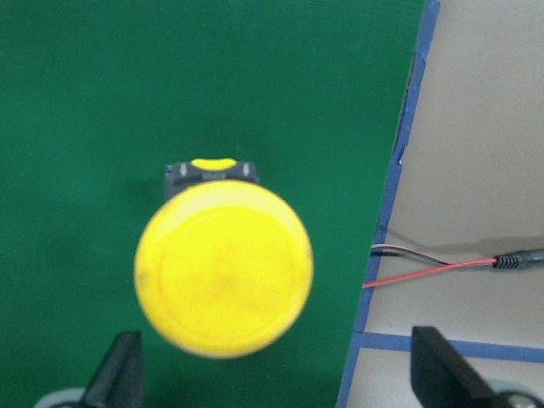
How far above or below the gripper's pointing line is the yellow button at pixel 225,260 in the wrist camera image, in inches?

up: 1.6

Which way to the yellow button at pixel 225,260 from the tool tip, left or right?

left

